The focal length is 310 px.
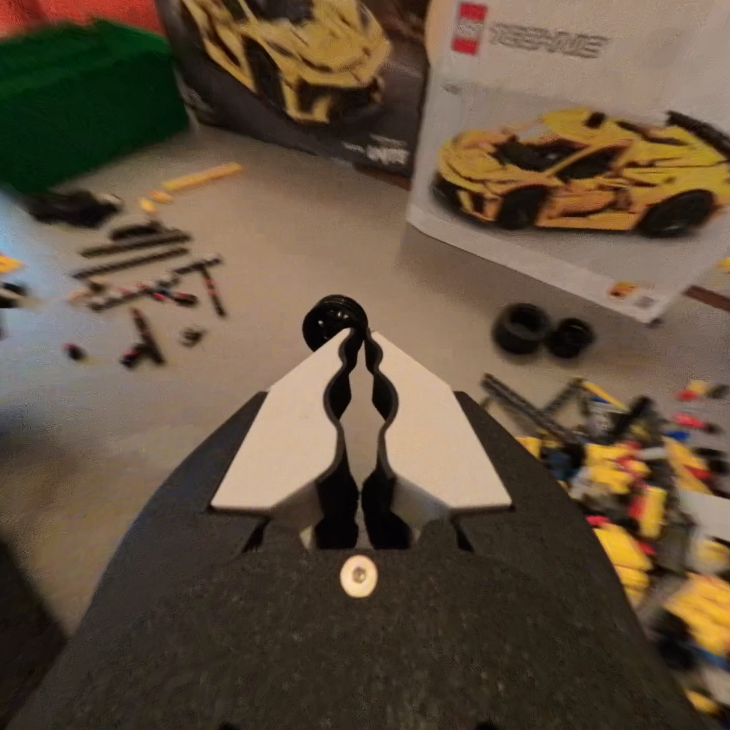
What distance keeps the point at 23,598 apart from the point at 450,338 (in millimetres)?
341

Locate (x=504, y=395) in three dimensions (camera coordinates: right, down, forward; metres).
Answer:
(0.111, 0.024, 0.244)

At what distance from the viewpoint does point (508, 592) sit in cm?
4.8

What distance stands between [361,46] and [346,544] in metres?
0.483

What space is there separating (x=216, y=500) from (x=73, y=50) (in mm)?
796

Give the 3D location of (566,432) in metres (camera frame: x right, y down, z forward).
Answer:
(0.143, 0.048, 0.217)

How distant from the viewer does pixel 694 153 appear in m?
0.209

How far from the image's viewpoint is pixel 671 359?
0.269 m

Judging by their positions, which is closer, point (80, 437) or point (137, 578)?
point (137, 578)

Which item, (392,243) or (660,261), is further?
(392,243)

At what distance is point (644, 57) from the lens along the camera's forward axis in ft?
0.631

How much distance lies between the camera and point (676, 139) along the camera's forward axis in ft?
0.685

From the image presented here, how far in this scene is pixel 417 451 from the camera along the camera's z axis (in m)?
0.076

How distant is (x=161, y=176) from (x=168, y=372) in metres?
0.338

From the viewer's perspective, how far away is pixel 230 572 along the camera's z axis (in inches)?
1.97

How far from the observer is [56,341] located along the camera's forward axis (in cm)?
28.7

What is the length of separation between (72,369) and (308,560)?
1.098 ft

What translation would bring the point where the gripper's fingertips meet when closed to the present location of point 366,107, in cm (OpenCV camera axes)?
(0.3, -30.0, 22.3)

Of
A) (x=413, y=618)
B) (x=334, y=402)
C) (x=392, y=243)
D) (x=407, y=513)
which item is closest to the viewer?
(x=413, y=618)

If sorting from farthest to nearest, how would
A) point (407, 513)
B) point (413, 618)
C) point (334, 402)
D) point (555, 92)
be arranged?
point (555, 92) → point (334, 402) → point (407, 513) → point (413, 618)

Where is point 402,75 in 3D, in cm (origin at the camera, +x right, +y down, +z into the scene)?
(4.1, -31.8, 33.6)

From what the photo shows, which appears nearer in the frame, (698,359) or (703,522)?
(703,522)

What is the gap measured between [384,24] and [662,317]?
402mm

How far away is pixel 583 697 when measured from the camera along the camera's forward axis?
3.8cm

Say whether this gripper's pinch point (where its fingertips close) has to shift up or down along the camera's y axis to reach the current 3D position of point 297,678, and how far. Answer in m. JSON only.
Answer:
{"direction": "down", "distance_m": 0.056}

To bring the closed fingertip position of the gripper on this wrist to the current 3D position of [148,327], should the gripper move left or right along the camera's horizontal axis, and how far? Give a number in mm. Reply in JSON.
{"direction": "left", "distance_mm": 206}

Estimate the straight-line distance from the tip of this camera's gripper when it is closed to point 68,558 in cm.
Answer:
24.3
